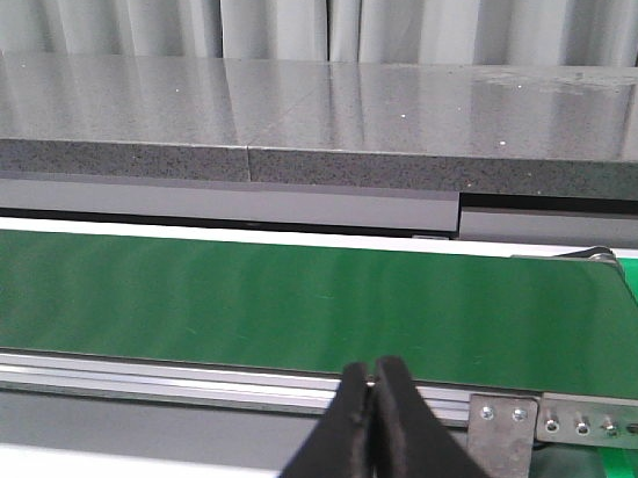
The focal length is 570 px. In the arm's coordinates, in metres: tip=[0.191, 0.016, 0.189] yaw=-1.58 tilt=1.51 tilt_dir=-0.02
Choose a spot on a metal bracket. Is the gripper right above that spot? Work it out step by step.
Metal bracket: at (501, 419)
Going straight down, the gripper lands: below the picture
Offset right in the picture: about 0.069 m
Offset up in the picture: about 0.142 m
Picture right, in the arm's axes = (cos(yaw), sin(yaw)) = (cos(-1.58), sin(-1.58)) = (-0.009, -1.000)
Picture up, in the arm's axes = (-sin(yaw), cos(yaw)) = (1.000, -0.009)
Move = offset right * picture right + offset up * picture up = 0.069 * (-0.009, -1.000) + 0.142 * (1.000, -0.009) = (0.141, -0.070) m
New position = tip + move = (0.191, 0.016) + (0.141, -0.070) = (0.332, -0.054) m
Distance to move = sqrt(0.141^2 + (-0.070)^2) = 0.157 m
Lined up (within 0.02 m)? 0.157 >= 0.02, so no
